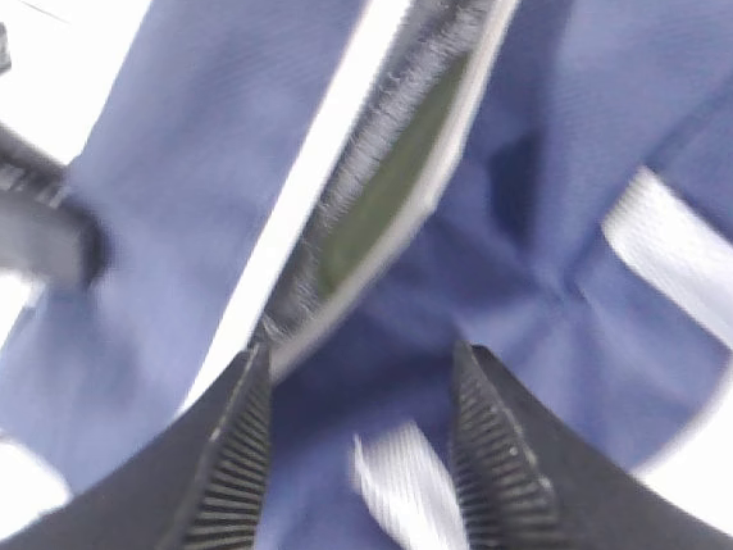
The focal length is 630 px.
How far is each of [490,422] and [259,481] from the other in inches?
1.64

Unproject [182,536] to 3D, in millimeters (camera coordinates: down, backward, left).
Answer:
(27, -66, 19)

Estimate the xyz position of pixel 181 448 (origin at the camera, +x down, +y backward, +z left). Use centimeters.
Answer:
(2.2, -8.3, 2.4)

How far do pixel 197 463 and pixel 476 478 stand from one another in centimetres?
4.4

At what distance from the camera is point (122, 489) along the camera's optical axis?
2.93 inches

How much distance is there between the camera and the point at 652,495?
0.235ft

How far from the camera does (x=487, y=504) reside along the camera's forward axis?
9.4cm

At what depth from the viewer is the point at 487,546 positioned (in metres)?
0.094

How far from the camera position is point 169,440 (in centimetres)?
8.5

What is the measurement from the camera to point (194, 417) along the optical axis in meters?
0.091

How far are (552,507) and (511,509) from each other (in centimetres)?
1.1

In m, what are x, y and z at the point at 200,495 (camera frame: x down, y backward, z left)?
(0.025, -0.073, 0.019)

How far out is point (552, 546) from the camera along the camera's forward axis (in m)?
0.066

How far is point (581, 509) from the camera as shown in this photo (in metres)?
0.070

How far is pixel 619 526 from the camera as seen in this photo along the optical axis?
2.60 inches
